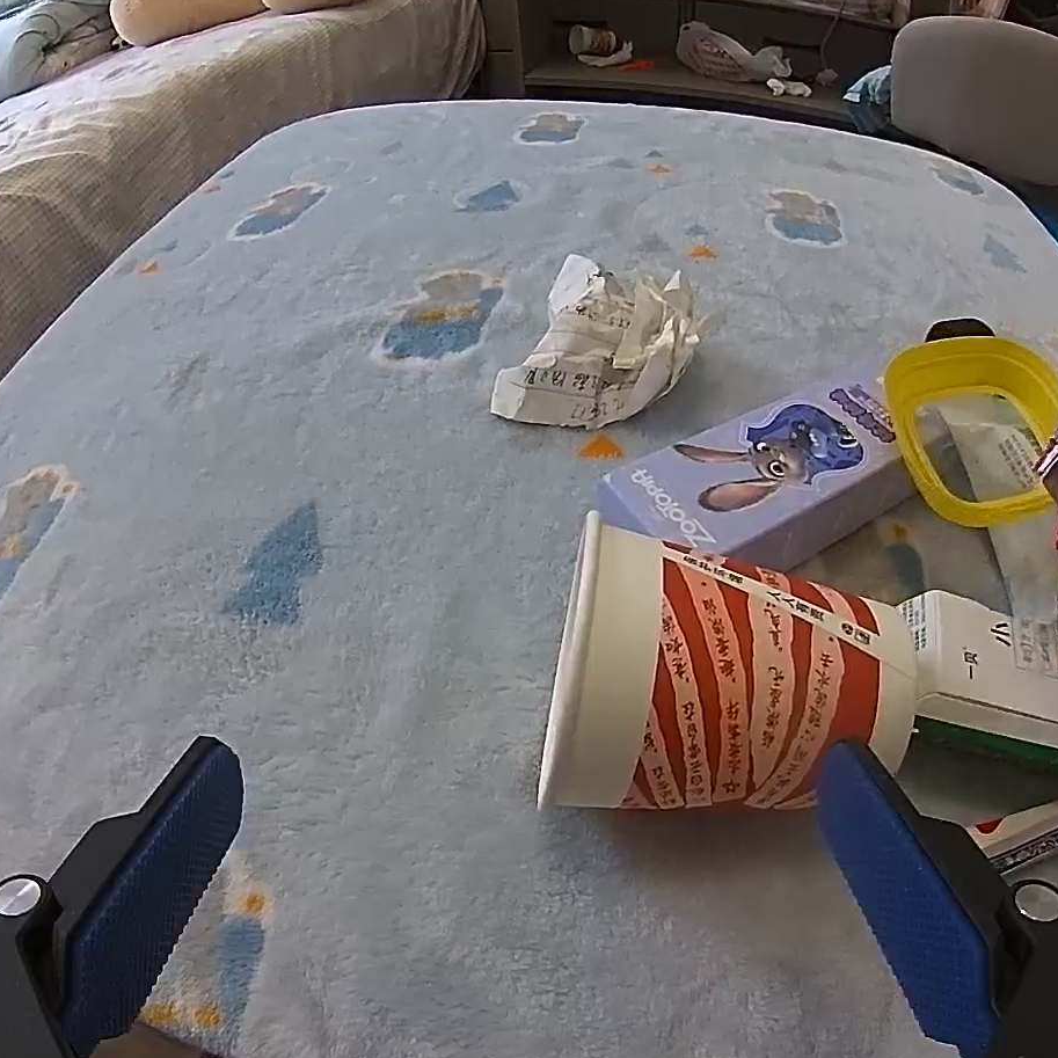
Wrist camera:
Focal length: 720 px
A straight line from the purple box at pixel (779, 482) to the yellow lid at pixel (946, 367) would be 8.5 centimetres long.
The physical width of the paper cup comes out to 5.3 centimetres.
